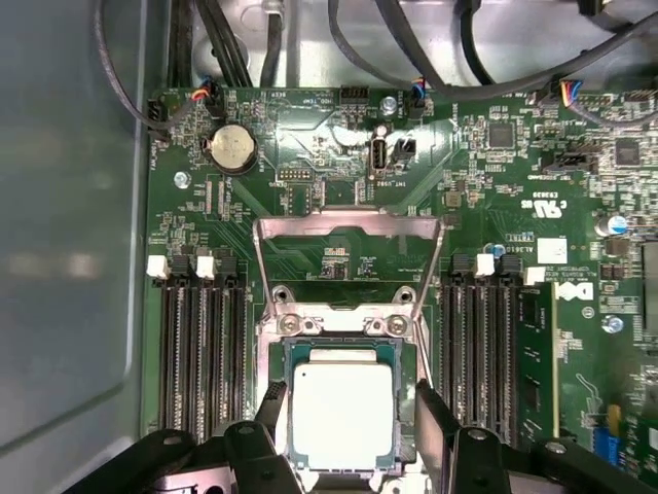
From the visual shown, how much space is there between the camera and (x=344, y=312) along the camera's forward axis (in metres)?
0.177

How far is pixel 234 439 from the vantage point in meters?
0.099

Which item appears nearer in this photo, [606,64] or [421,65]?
[421,65]

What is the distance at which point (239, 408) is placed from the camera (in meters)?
0.179

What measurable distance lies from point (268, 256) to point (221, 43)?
109 mm

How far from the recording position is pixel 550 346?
0.496 feet

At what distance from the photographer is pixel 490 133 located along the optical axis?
186mm

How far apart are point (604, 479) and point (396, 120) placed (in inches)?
5.97

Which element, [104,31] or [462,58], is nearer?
[104,31]

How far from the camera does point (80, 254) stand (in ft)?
0.468

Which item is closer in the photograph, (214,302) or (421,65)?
(421,65)

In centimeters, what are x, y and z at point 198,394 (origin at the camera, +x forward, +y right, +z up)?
(18.0, -5.7, -6.2)

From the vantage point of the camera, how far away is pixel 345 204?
18.5cm

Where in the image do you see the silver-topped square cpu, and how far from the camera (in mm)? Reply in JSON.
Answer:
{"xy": [344, 424], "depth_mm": 172}

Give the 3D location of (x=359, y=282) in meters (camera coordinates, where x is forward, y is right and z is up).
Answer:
(0.183, 0.015, -0.012)

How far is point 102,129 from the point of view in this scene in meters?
0.156

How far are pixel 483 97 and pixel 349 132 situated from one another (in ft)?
0.200
